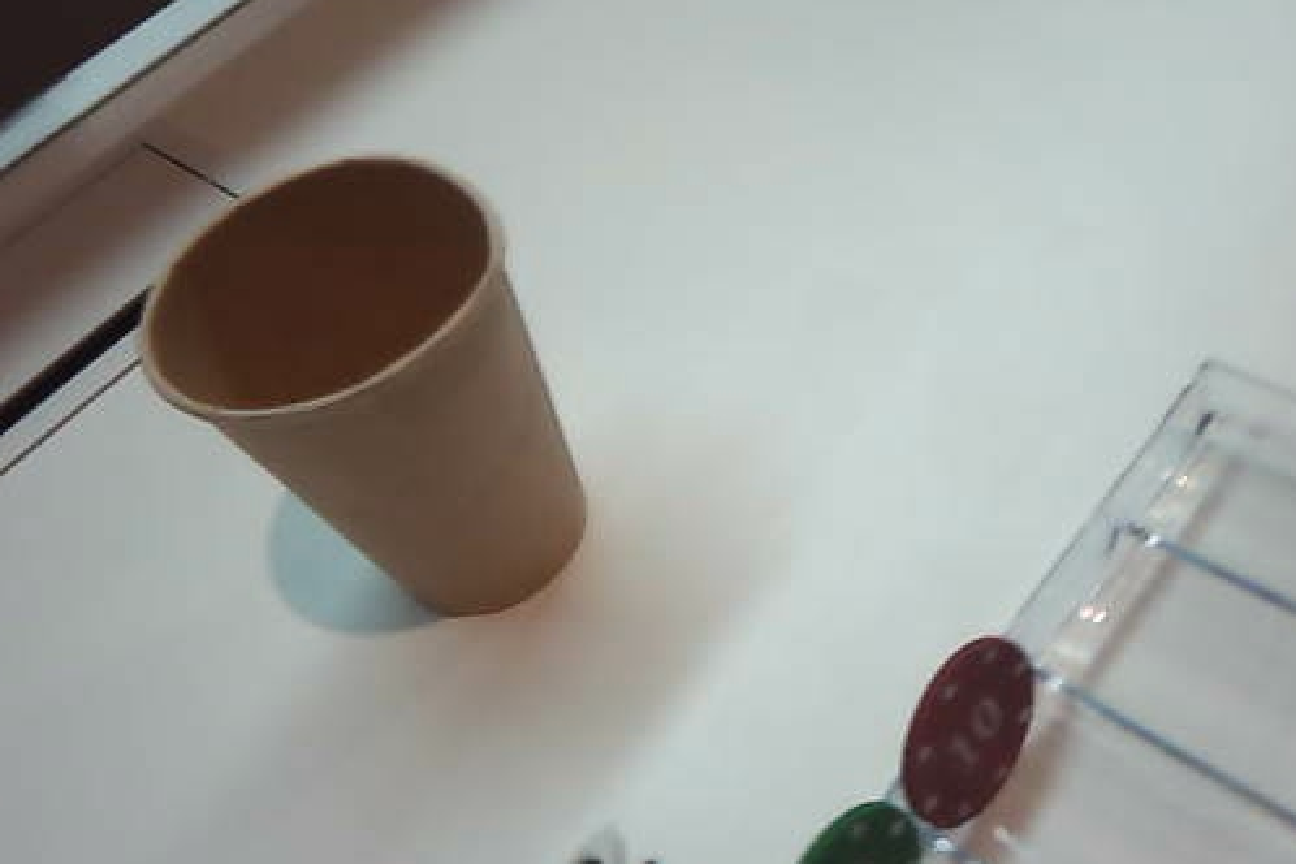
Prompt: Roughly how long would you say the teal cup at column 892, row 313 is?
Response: I can't find the teal cup in this picture.

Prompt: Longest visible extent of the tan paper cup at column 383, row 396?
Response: Approximately 10.6cm.

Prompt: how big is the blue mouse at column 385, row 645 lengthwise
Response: I can't answer that: there isn't a blue mouse in the photo.

